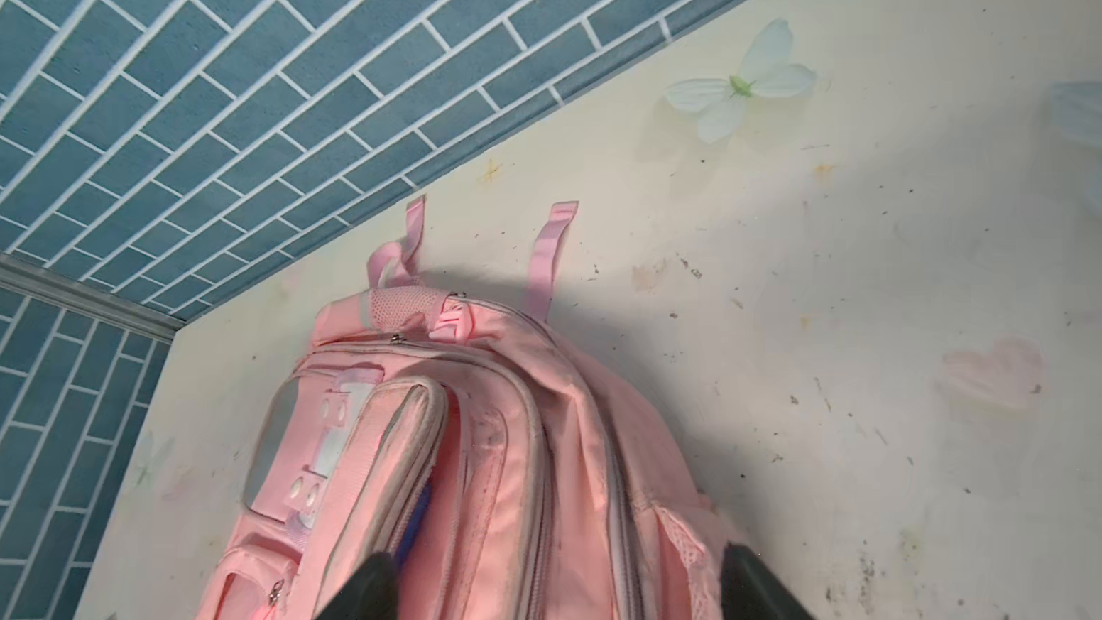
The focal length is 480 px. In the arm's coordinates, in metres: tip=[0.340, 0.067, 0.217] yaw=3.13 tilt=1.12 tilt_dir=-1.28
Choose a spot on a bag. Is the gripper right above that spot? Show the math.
Bag: at (456, 446)
Spot straight below the gripper: (759, 602)
Error right in the picture ≈ -0.119 m
Error up in the picture ≈ 0.068 m
Picture right, in the arm's axes = (cos(yaw), sin(yaw)) = (cos(3.13), sin(3.13)) = (-1.000, 0.012)
Picture up, in the arm's axes = (-sin(yaw), cos(yaw)) = (-0.012, -1.000)
Move = error right · picture right + error up · picture up = -0.119 · (-1.000, 0.012) + 0.068 · (-0.012, -1.000) = (0.118, -0.069) m
Goal = tip + move = (0.340, 0.067) + (0.118, -0.069) = (0.458, -0.002) m
Distance to move = √(0.118² + (-0.069)²) = 0.137 m
Lined up (within 0.02 m)? 0.137 ≥ 0.02, so no
